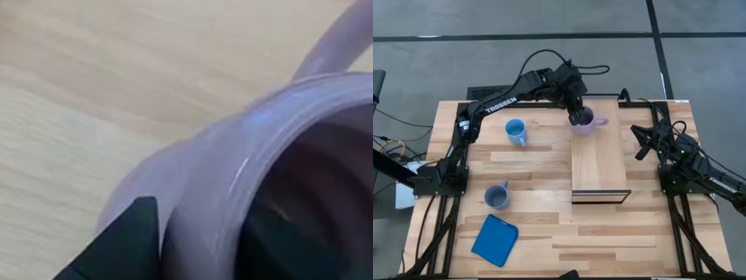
<question>In terms of distance to the camera, which is greater: pixel x=232, y=109 or pixel x=192, y=273?
(a) pixel x=232, y=109
(b) pixel x=192, y=273</question>
<answer>(a) pixel x=232, y=109</answer>
<question>is pixel x=124, y=174 nearer to camera compared to pixel x=338, y=134
(a) Yes
(b) No</question>
<answer>(b) No</answer>
<question>What depth does the camera see pixel x=306, y=175 at?
(a) 15.2 cm
(b) 2.4 cm
(c) 4.4 cm
(d) 8.2 cm</question>
<answer>(a) 15.2 cm</answer>
<question>does the camera sit more than 53 cm from pixel x=126, y=63
(a) No
(b) Yes</question>
<answer>(a) No</answer>
